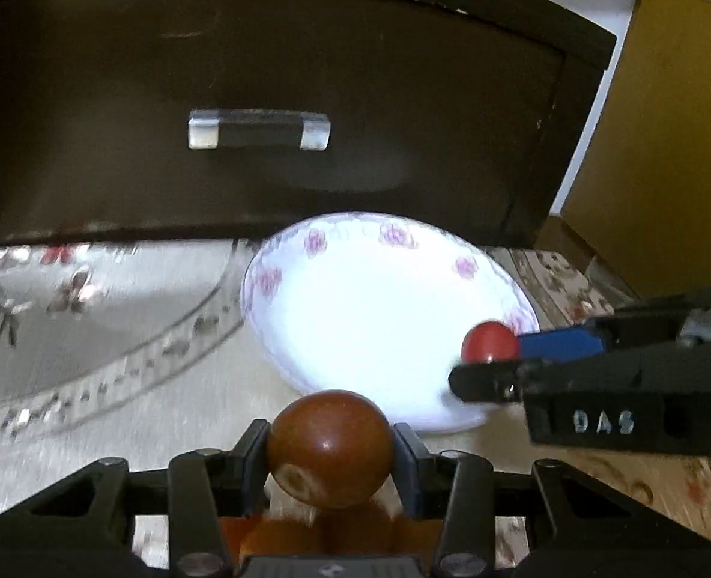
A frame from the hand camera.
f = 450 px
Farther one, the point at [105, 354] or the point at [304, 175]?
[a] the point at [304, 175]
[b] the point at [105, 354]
[a]
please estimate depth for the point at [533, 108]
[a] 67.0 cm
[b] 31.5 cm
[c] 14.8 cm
[b]
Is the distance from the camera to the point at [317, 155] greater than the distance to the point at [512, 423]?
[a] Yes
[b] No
[a]
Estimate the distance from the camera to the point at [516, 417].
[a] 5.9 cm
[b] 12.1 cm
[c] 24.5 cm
[c]
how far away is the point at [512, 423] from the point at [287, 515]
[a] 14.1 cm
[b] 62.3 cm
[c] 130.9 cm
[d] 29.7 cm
[a]
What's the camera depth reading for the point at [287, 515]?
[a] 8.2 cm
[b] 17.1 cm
[b]
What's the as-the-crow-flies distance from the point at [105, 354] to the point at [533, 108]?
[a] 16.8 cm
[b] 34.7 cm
[b]
